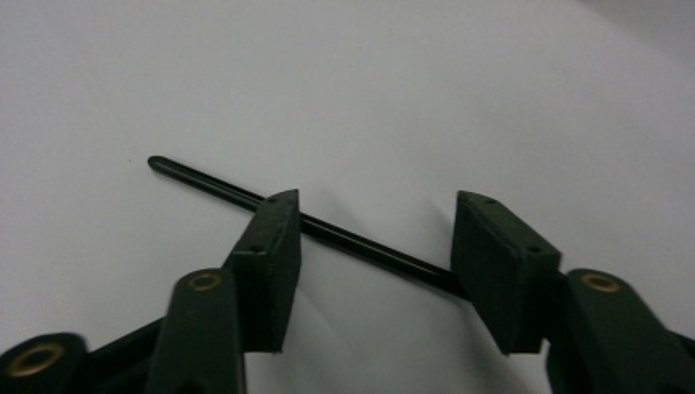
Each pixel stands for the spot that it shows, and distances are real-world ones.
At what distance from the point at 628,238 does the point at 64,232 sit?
6.90 inches

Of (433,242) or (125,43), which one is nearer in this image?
(433,242)

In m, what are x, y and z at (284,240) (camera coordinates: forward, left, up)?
(0.075, 0.013, -0.009)

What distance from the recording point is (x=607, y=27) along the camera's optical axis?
0.15m

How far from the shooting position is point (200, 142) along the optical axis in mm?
123

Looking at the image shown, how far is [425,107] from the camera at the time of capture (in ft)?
0.42

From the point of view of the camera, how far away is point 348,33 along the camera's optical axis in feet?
0.47

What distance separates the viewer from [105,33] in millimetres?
144

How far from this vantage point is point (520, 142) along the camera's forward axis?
4.88 inches

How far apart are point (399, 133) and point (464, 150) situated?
2.3cm

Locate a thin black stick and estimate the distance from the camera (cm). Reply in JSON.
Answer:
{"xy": [222, 191], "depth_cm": 11.4}

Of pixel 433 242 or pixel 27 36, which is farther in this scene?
pixel 27 36

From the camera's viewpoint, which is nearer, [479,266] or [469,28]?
[479,266]

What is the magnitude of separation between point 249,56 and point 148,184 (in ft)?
0.20

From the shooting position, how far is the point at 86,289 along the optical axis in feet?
0.34

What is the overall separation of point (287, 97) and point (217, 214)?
50 mm

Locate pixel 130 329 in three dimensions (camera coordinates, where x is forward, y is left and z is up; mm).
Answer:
(98, 60, -37)

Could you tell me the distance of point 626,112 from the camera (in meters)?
0.13
